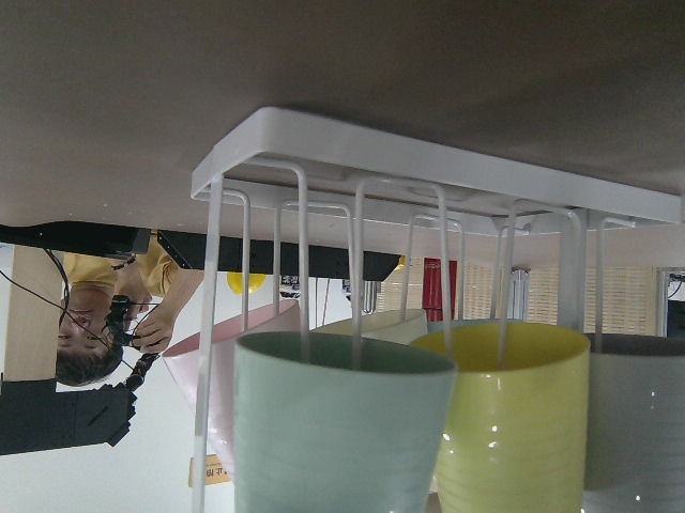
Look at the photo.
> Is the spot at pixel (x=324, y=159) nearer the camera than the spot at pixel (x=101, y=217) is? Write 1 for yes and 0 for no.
1
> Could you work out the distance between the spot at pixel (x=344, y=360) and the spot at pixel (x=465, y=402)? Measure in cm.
5.2
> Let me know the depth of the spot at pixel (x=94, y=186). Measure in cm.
32.8
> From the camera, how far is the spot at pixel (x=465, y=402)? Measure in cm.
18.3
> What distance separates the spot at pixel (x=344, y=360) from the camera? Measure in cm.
20.9
